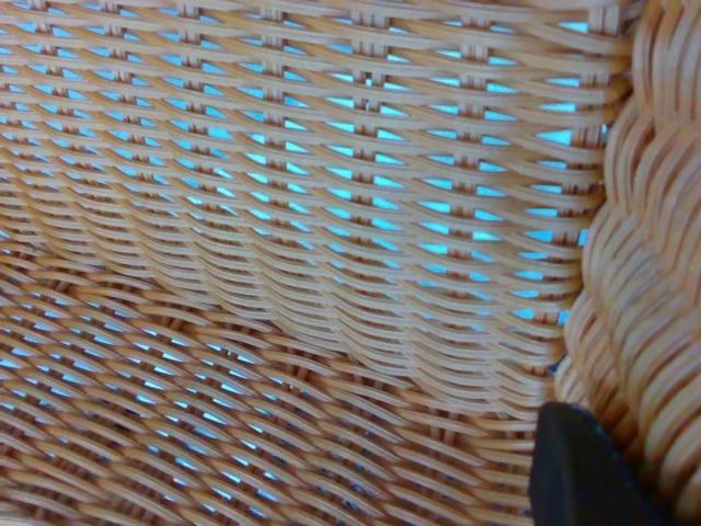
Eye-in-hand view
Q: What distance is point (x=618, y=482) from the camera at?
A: In this image, the depth of point (x=618, y=482) is roughly 9.5 cm.
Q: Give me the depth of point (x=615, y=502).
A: The range from the camera to point (x=615, y=502) is 9.1 cm.
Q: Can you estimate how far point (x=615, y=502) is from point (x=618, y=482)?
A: The distance of point (x=618, y=482) from point (x=615, y=502) is about 0.5 cm.
